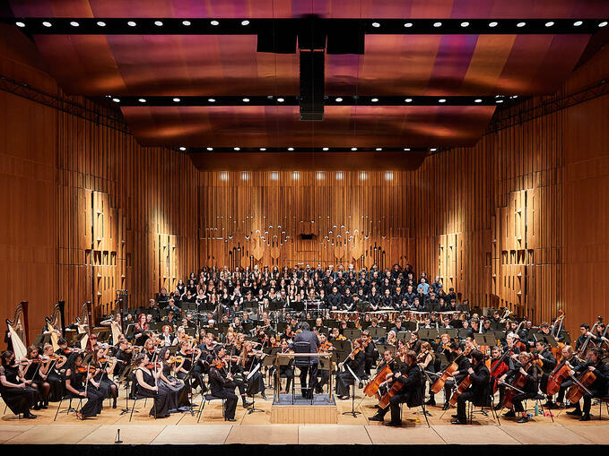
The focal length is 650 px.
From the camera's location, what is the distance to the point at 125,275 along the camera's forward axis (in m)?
19.3

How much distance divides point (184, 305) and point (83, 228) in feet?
10.7

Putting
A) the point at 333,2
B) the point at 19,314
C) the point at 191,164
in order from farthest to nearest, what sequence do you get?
the point at 191,164 → the point at 19,314 → the point at 333,2

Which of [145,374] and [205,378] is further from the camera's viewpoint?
[205,378]

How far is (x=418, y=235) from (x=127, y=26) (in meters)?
16.4

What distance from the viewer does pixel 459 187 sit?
2174 cm

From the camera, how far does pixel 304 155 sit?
892 inches

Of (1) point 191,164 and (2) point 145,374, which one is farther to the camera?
(1) point 191,164

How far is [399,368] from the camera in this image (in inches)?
357

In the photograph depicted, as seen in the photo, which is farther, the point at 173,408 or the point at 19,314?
the point at 19,314

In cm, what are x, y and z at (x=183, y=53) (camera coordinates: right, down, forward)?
(-249, -360, 1330)

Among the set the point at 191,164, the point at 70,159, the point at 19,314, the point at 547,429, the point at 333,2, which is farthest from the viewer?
the point at 191,164

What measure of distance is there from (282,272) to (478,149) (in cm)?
750

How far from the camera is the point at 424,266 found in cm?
2525

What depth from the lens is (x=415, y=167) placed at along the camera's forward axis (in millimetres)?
24473

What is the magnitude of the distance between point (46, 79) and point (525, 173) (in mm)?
12605

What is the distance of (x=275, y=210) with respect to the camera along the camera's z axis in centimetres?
2656

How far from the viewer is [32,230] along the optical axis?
1507cm

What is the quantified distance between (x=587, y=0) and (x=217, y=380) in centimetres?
908

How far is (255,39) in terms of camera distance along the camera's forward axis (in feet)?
42.0

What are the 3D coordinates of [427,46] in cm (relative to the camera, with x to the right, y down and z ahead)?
(250, -371, 1312)

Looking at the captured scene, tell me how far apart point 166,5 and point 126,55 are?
2.30 meters

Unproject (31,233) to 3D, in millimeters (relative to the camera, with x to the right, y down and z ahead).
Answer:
(-6332, 125, 15051)
